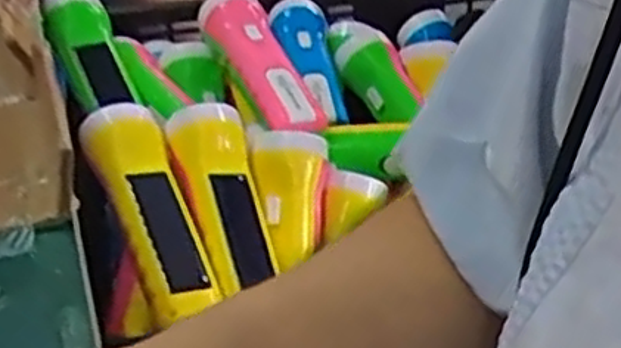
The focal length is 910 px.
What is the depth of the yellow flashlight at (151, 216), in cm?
59.0
